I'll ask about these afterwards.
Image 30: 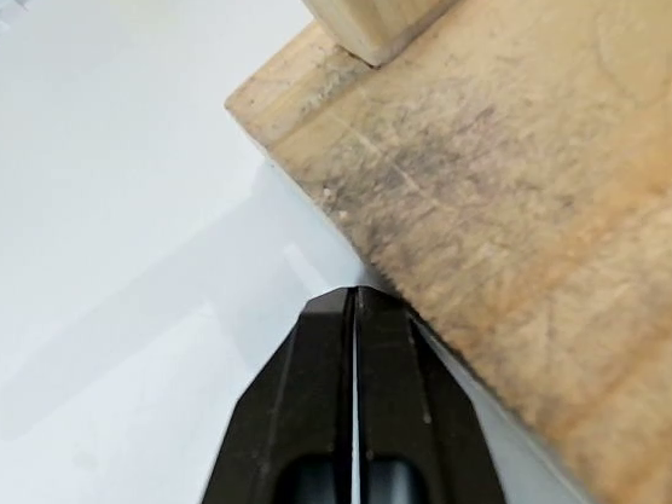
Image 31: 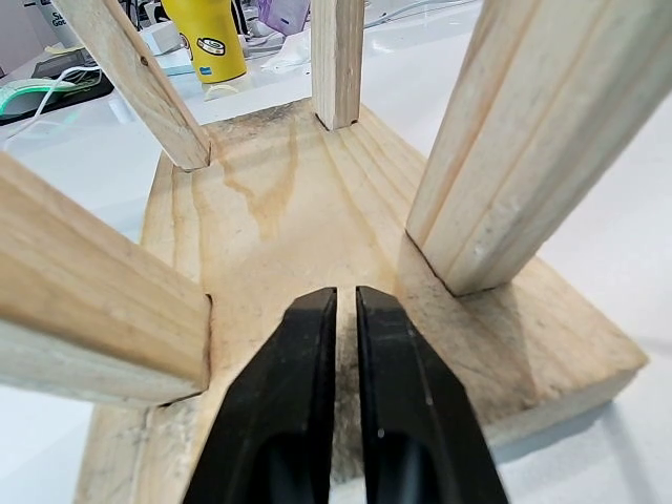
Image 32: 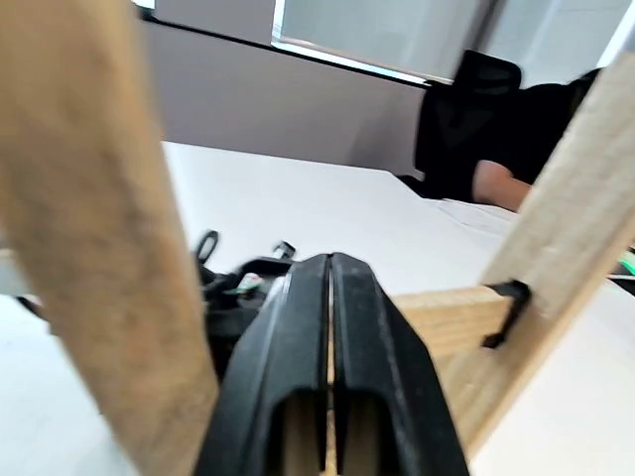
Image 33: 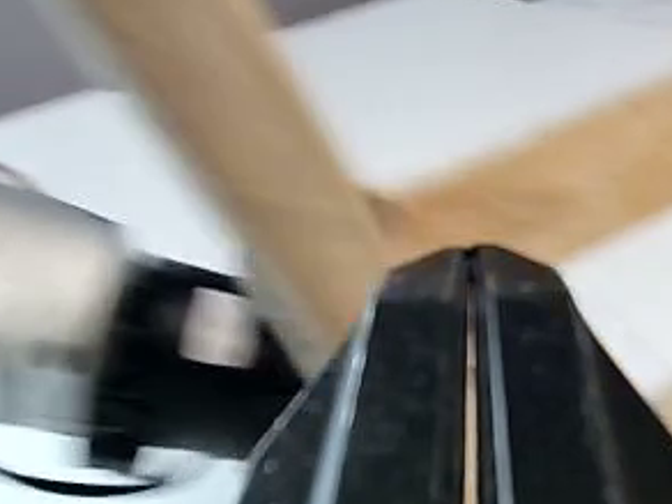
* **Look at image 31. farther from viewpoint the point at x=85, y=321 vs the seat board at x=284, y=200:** the seat board at x=284, y=200
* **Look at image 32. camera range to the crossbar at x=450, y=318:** 12.0 centimeters
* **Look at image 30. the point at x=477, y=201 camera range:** 7.7 centimeters
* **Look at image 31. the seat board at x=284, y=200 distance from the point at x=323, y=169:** 3.3 centimeters
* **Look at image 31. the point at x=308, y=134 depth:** 21.3 centimeters
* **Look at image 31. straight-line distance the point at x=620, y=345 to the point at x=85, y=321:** 13.8 centimeters
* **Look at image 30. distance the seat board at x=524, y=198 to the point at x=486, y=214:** 0.8 centimeters
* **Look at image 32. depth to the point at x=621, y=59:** 10.8 centimeters
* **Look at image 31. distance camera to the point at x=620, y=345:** 8.9 centimeters
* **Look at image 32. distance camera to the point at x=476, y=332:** 13.3 centimeters
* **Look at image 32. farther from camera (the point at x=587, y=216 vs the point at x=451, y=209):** the point at x=451, y=209
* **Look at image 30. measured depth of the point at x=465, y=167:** 8.1 centimeters
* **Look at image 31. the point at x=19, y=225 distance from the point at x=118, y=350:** 3.3 centimeters
